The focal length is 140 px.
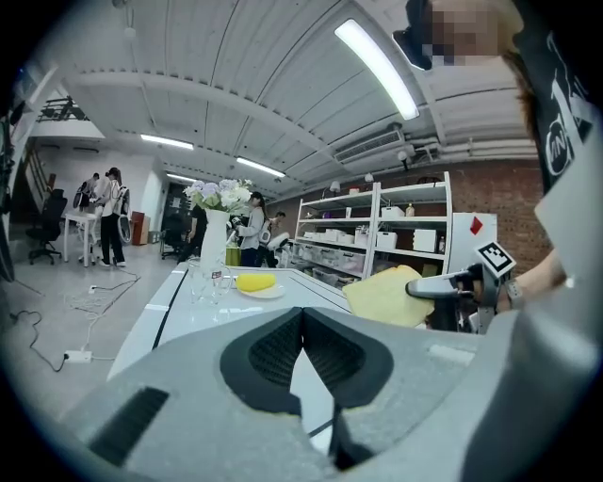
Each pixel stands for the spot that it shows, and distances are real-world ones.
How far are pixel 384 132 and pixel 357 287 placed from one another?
271.6cm

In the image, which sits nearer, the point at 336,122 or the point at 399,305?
the point at 399,305

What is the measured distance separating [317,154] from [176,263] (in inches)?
159.52

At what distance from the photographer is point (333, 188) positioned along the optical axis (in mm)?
2757

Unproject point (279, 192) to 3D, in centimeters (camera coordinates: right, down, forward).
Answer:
(-91.1, -187.7, 576.6)

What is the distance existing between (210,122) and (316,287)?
3.37 metres

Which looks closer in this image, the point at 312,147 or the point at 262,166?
the point at 312,147

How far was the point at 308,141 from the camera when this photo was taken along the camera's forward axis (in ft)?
7.59

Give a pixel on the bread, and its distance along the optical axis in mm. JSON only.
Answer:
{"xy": [386, 293], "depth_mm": 202}

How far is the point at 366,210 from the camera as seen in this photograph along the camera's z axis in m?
2.79

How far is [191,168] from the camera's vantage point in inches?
155.23

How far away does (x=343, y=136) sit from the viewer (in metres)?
2.08

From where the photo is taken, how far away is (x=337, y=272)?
2466mm

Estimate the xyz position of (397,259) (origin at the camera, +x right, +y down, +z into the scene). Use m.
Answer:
(1.640, 0.381, 2.146)

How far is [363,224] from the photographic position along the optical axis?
240.1 centimetres

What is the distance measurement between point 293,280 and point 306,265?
8.197 feet

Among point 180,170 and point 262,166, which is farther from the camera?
point 180,170

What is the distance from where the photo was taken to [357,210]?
116.49 inches
